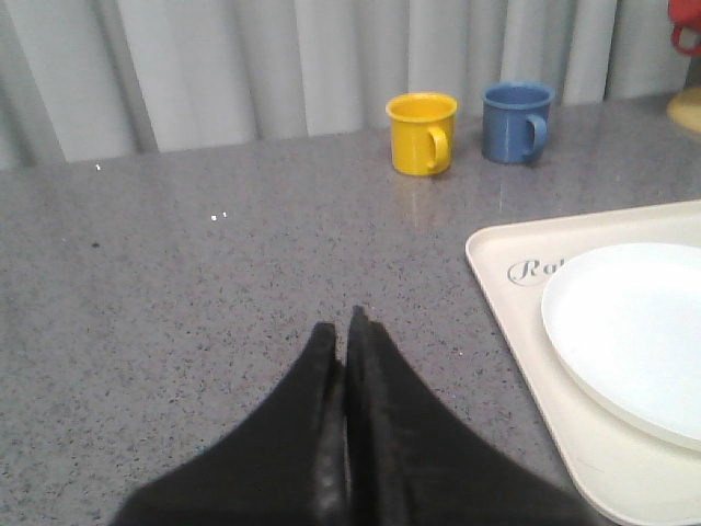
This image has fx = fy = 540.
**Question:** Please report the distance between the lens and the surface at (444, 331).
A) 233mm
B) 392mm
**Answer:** B

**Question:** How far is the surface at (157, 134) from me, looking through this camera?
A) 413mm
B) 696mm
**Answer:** B

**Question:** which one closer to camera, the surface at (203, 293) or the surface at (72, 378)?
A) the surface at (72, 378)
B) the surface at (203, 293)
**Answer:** A

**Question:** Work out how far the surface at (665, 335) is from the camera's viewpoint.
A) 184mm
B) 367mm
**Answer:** B

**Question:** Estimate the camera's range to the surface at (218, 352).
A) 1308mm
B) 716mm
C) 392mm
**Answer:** C

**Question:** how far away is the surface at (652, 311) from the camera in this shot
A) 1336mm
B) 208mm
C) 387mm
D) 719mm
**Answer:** C

